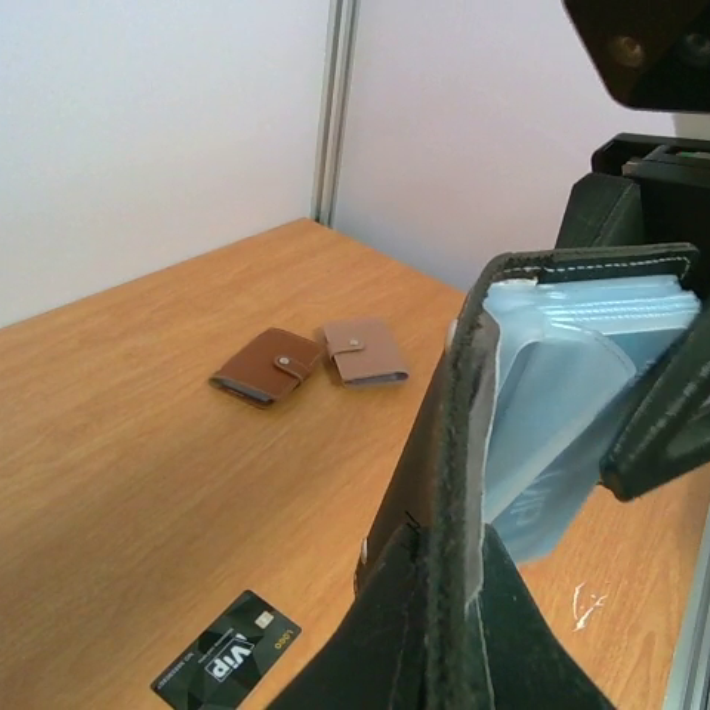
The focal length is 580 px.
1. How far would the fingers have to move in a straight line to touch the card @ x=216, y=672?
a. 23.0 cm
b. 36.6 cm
b.
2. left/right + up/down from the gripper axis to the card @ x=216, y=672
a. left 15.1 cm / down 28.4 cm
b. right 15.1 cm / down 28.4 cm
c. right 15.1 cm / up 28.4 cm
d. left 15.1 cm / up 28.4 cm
a.
